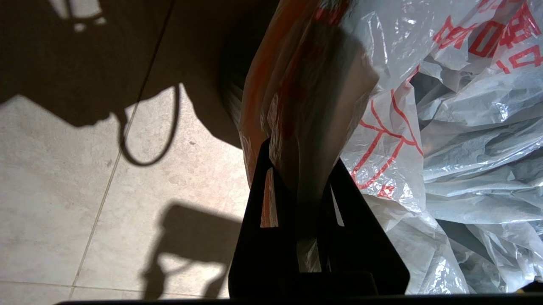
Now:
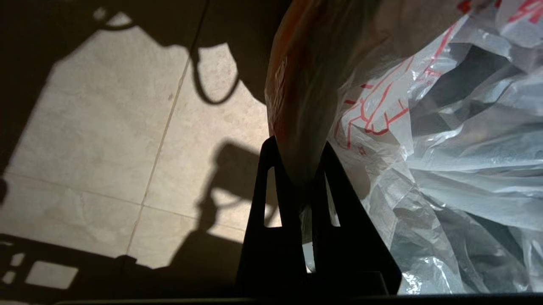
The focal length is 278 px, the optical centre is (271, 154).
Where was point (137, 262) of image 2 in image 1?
out of view
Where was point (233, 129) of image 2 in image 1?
[180, 190]
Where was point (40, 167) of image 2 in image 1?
out of view
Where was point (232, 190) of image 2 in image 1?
[181, 254]
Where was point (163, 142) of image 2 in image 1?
[101, 212]
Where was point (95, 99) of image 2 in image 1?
[15, 172]
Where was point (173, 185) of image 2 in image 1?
[113, 257]
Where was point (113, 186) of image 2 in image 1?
[35, 269]
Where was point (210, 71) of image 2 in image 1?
[153, 135]
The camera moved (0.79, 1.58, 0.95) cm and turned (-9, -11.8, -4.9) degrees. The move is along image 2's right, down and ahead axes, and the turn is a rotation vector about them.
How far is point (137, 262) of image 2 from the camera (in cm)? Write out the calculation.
Same point in image 1: out of view, so can't triangulate
Estimated depth: about 51.7 cm
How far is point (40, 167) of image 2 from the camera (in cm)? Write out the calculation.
Same point in image 1: out of view, so can't triangulate
Estimated depth: about 39.6 cm
